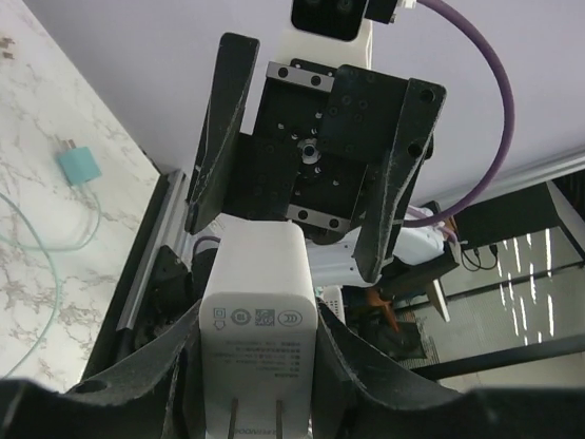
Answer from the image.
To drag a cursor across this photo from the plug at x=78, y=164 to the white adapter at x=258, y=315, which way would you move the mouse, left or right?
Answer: Right
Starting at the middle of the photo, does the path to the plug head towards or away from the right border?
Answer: Away from
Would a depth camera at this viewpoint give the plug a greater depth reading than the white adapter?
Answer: Yes
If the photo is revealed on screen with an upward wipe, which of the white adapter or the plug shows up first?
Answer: The white adapter
